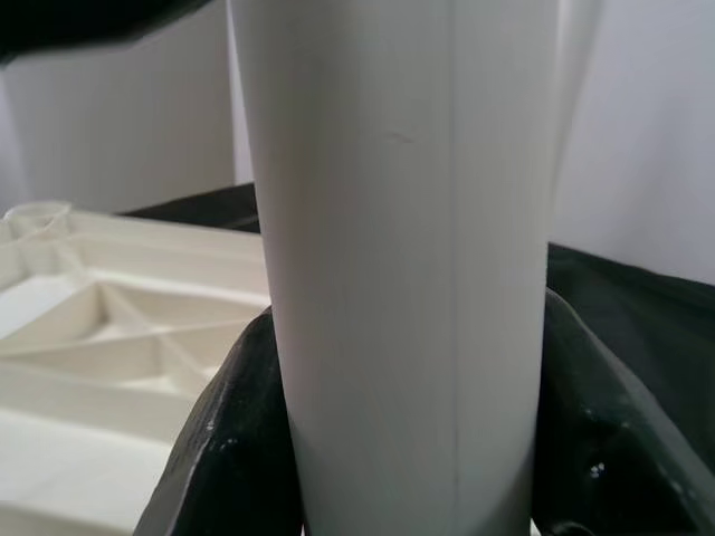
(1) How far does the spot at x=533, y=222 lie from the point of view of this shot in millimeters?
Solution: Maybe 58 millimeters.
(2) How far is the spot at x=397, y=168 from where the picture was taken in millimeters?
Solution: Its depth is about 52 millimeters.
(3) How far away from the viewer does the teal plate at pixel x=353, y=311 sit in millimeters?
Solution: I can't find the teal plate in this picture.
(4) Point to a tube, then give the depth in millimeters.
Solution: x=402, y=223, 52 millimeters
